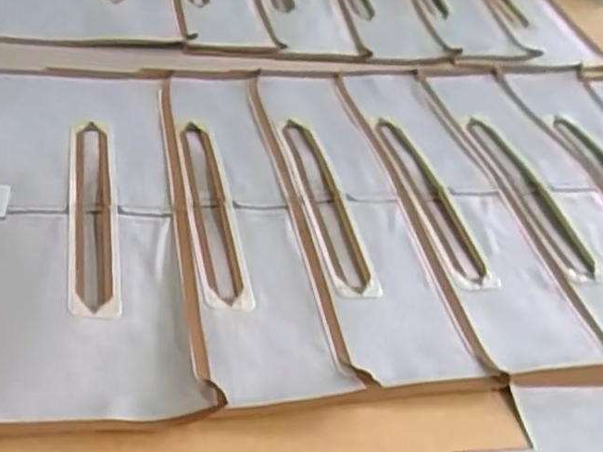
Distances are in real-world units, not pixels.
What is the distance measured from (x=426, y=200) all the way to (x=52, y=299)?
0.295 metres

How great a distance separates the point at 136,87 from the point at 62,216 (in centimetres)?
17.4

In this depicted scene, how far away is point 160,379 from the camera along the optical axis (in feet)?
1.305

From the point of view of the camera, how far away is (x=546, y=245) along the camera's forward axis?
0.565m

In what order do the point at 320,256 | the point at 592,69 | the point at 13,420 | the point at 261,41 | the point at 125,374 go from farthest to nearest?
the point at 592,69, the point at 261,41, the point at 320,256, the point at 125,374, the point at 13,420

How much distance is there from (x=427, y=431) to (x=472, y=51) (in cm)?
45.1

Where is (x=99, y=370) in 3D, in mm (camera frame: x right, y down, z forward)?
(-113, 82, 392)

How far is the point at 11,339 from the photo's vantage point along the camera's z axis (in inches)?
15.44

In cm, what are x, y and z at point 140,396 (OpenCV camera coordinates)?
(-8.8, 9.4, 38.7)

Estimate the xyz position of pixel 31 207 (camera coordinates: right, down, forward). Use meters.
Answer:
(-0.183, -0.013, 0.469)

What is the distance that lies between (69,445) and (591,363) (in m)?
0.325

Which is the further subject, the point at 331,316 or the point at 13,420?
the point at 331,316

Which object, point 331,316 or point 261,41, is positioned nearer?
point 331,316

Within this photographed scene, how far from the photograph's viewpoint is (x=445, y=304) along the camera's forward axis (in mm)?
506

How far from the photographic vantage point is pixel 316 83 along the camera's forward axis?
0.669 metres

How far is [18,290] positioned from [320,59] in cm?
38.9

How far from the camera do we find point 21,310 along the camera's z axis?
40.7cm

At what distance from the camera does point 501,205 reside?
1.929 feet

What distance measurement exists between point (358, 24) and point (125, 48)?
251mm

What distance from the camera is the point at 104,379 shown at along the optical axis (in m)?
0.389

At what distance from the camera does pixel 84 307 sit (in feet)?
1.364

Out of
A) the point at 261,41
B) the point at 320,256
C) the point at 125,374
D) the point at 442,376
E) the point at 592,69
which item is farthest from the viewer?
the point at 592,69
